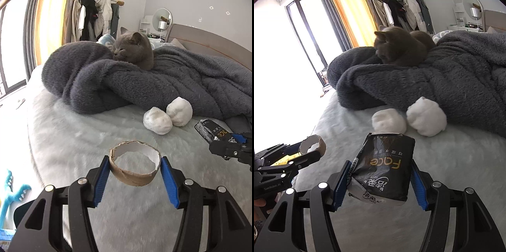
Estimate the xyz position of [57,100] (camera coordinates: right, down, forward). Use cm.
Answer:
(-21.5, -8.0, 32.6)

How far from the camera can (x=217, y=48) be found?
40.27 inches

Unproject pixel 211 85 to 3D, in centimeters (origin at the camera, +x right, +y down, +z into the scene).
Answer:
(29.7, -14.5, 32.0)

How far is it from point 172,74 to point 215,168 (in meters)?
0.293

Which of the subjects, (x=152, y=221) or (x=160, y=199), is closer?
(x=152, y=221)

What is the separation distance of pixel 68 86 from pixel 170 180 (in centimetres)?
28.5

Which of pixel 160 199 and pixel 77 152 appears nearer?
pixel 160 199

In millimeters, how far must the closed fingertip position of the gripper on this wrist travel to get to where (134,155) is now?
66

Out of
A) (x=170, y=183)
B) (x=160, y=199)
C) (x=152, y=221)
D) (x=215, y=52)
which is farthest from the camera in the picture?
(x=215, y=52)

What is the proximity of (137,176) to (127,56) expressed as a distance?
11.21 inches

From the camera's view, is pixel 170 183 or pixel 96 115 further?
pixel 96 115

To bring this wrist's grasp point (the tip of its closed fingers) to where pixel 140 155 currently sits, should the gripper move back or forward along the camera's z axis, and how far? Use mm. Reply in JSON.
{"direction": "forward", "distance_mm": 66}

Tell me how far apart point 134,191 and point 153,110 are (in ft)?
0.502

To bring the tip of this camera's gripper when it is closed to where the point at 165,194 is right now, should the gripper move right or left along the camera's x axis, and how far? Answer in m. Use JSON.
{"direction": "right", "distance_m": 0.045}

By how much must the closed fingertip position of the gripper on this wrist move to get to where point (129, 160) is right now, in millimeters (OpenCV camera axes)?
(-5, 18, 56)

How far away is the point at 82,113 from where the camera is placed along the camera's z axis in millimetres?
273

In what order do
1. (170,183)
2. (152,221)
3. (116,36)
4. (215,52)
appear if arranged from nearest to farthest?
(170,183)
(152,221)
(215,52)
(116,36)

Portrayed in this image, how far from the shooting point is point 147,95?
0.260 metres

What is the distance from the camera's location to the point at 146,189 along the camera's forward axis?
14.6 centimetres

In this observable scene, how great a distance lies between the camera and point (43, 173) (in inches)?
6.27

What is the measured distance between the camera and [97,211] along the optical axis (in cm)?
12.0

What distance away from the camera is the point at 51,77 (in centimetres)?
24.7

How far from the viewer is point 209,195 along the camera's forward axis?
5.7 centimetres

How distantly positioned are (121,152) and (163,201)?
3.63 inches

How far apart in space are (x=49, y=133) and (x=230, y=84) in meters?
0.522

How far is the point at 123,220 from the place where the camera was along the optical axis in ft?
0.367

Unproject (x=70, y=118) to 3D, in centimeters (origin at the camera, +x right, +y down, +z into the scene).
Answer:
(-13.3, -1.9, 26.2)
